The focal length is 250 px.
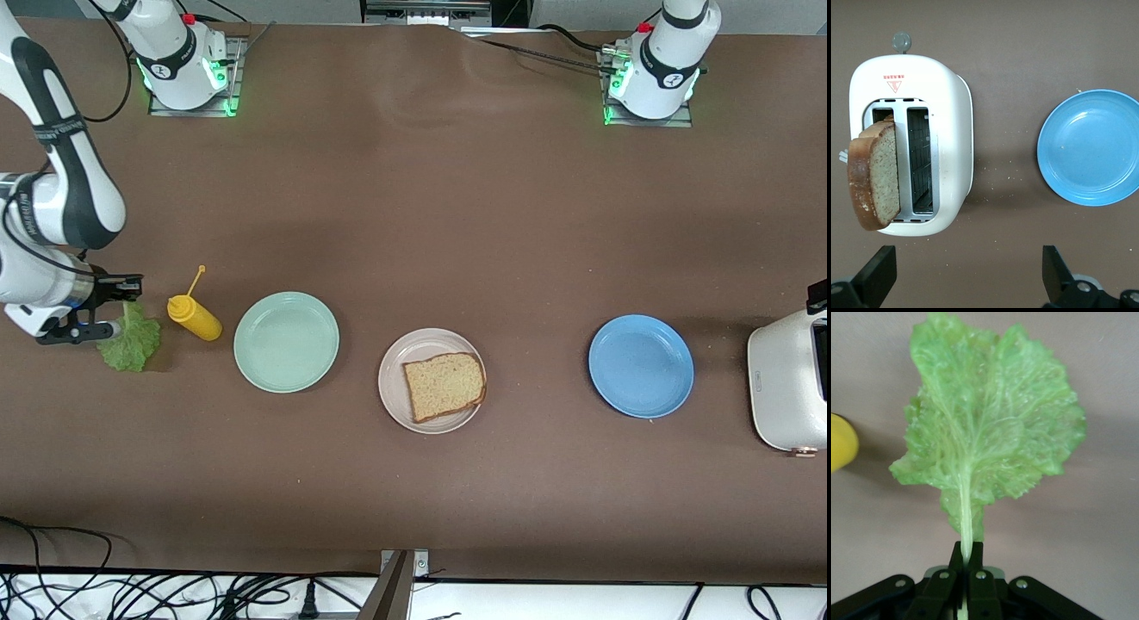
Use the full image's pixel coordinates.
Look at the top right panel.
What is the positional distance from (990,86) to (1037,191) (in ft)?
0.68

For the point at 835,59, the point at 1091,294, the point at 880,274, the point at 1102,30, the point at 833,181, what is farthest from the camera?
the point at 833,181

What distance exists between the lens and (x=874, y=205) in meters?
0.23

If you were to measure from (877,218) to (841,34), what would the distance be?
0.36 meters

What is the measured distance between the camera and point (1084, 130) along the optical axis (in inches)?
16.90

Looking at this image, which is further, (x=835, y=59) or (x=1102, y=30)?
(x=835, y=59)

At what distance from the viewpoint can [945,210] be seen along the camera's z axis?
303 millimetres

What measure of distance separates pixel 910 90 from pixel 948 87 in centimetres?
4.2

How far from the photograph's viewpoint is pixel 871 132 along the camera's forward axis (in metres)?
0.25

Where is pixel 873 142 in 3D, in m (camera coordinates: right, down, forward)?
(-0.106, -0.011, 0.234)

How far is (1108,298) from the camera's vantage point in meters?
0.10

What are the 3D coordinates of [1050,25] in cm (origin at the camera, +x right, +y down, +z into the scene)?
(10.8, -21.4, 41.3)

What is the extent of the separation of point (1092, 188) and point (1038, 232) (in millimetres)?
129

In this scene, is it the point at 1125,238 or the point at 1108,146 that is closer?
the point at 1108,146

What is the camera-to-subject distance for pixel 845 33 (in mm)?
432

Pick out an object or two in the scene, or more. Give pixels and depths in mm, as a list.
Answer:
- slice (875, 176): 238 mm
- toaster (948, 128): 290 mm

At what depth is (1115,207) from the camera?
0.45 m

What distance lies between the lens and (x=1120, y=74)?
418 mm
